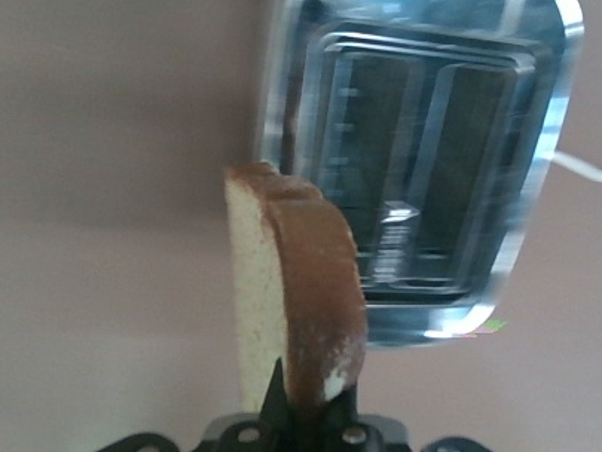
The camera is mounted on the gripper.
The slice @ (x=296, y=293) appears at a camera distance of 13 centimeters.
The 3D distance between the slice @ (x=296, y=293) and the point at (x=238, y=396) comes to 54 centimeters.
Out of the point at (x=257, y=11) and the point at (x=500, y=89), the one further from the camera is the point at (x=257, y=11).
The point at (x=461, y=402) is at a depth of 68 centimeters.
From the viewpoint of this photo, the point at (x=130, y=237) is 53 centimeters away.
Given the point at (x=247, y=240) and the point at (x=238, y=396), the farther one from the lens is the point at (x=238, y=396).
